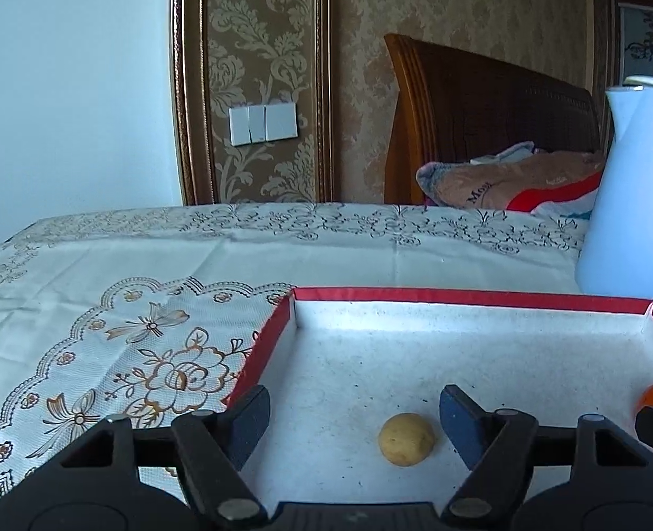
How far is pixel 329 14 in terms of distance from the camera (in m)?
0.876

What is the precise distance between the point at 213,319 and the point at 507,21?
1.740 m

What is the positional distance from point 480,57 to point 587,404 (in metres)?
1.403

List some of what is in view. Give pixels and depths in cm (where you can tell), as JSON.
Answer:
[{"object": "lace tablecloth", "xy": [96, 327]}, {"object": "wooden chair", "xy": [492, 115], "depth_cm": 127.3}, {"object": "red-rimmed tray", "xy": [518, 299], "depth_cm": 27.3}, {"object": "small tan round fruit", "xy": [406, 439], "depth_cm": 17.7}]

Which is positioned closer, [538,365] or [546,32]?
[538,365]

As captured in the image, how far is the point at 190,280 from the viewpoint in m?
0.380

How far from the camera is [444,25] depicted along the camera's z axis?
1.162 metres

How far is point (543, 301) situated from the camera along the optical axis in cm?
27.0

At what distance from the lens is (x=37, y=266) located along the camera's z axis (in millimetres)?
441

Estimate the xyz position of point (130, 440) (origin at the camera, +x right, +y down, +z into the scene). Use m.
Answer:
(-0.048, 0.040, 0.079)

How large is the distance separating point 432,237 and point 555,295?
20.4 cm

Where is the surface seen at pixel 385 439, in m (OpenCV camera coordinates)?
(0.028, 0.086, 0.182)

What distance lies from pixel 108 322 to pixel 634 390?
435 mm

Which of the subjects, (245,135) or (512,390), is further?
(245,135)

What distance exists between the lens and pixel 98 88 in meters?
0.702

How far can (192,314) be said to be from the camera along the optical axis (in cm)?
32.9

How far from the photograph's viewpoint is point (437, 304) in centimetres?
28.1

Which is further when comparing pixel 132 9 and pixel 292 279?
pixel 132 9
